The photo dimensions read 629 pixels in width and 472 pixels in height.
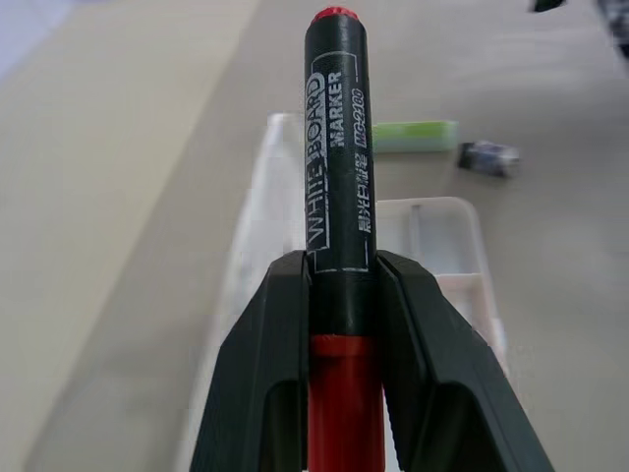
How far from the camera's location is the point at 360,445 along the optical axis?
0.079 meters

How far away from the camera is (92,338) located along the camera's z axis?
0.269 metres

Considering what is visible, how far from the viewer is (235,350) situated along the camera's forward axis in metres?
0.063

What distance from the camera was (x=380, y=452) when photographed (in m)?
0.081

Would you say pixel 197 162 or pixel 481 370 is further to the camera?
pixel 197 162

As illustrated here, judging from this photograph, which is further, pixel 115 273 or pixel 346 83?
pixel 115 273

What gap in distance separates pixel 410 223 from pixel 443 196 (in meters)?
0.036

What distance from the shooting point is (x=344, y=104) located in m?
0.098

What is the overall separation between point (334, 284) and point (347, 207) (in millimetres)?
18

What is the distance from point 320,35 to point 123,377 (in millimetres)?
236

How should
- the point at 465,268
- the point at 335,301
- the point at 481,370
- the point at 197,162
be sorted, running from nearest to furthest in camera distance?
the point at 481,370, the point at 335,301, the point at 465,268, the point at 197,162

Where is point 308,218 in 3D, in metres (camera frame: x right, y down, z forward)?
(-0.002, -0.005, 0.095)

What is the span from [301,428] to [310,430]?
0.067ft

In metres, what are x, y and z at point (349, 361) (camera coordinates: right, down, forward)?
(0.007, 0.026, 0.080)

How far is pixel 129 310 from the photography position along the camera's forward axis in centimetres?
27.7

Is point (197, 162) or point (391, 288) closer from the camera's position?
point (391, 288)

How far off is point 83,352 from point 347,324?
9.93 inches

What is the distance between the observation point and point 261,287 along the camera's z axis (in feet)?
0.243

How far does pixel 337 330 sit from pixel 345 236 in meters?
0.021

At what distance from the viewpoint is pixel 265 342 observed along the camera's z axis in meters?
0.064

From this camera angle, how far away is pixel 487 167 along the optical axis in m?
0.277

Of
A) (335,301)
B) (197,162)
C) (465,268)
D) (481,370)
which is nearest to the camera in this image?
(481,370)

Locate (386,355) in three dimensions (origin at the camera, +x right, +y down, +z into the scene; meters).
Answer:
(0.015, 0.024, 0.078)
